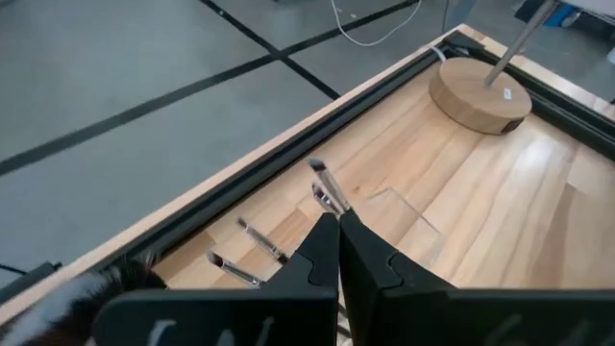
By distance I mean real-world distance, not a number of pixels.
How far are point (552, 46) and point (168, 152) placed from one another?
10.685 feet

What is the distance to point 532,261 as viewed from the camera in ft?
1.033

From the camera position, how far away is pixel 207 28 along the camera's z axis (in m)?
1.927

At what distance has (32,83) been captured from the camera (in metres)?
1.409

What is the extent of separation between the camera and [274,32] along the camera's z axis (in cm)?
205.5

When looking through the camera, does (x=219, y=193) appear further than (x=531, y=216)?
No

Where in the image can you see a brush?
(328, 188)

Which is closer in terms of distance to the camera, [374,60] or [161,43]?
[161,43]

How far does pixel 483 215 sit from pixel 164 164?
124.9 centimetres

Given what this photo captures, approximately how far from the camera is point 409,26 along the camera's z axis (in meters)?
2.501

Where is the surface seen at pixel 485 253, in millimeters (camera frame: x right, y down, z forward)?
(176, 77, 310)

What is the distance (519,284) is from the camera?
29.6 centimetres

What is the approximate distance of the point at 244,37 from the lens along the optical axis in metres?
1.952

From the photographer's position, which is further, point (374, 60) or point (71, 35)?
point (374, 60)

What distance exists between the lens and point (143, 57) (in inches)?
65.46

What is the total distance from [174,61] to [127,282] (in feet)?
5.722

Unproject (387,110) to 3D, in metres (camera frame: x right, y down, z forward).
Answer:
(0.105, -0.089, 0.419)

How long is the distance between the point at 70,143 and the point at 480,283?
1.528 m
